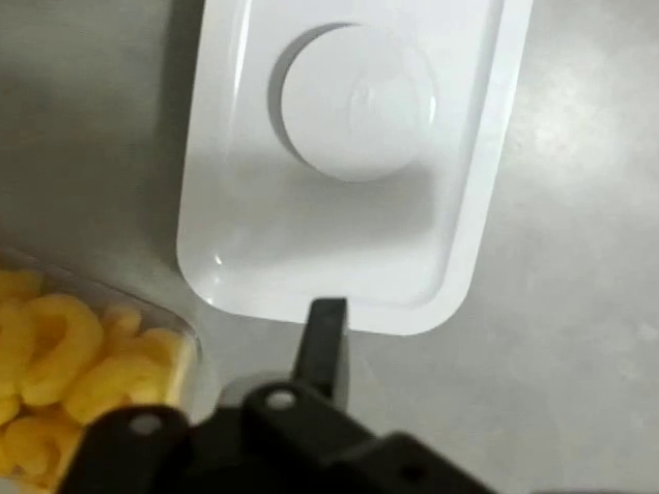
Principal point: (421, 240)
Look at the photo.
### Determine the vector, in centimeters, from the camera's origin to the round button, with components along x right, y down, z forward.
(-2.0, -5.0, 25.1)

